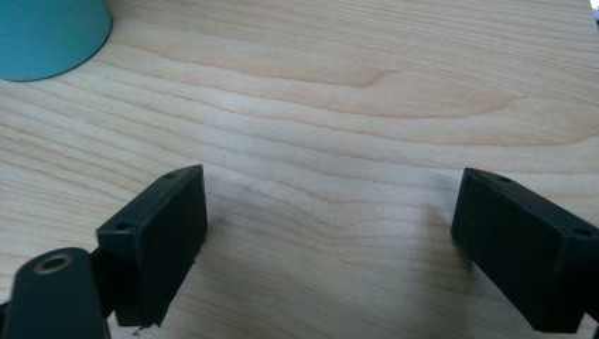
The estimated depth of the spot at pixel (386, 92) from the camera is 12.8 cm.
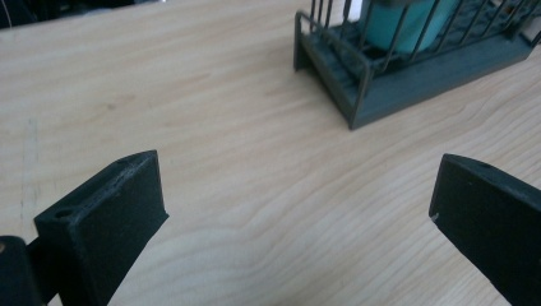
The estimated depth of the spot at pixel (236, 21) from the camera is 34.2 cm.
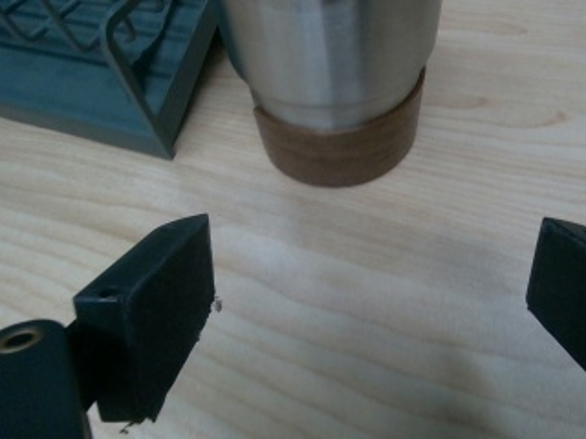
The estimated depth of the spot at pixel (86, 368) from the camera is 6.4 cm.
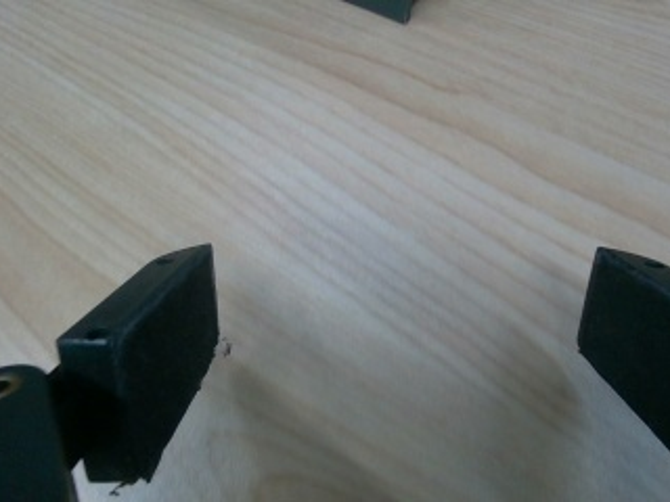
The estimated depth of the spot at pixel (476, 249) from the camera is 12.3 cm.
